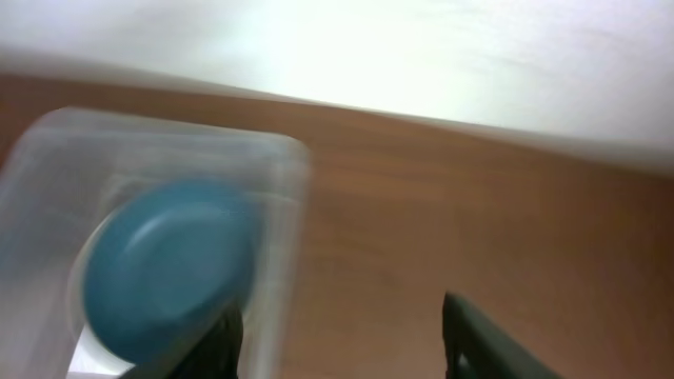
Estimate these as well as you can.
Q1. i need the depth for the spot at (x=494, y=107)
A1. 48.1 cm, roughly.

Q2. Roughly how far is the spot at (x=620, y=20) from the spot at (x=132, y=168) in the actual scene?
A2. I'd say 59.5 cm.

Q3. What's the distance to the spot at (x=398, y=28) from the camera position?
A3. 40.3 cm, roughly.

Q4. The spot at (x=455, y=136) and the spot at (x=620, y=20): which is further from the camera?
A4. The spot at (x=455, y=136), I'd say.

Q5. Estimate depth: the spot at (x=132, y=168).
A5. Looks like 46.6 cm.

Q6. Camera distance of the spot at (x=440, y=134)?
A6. Somewhere near 54.8 cm.

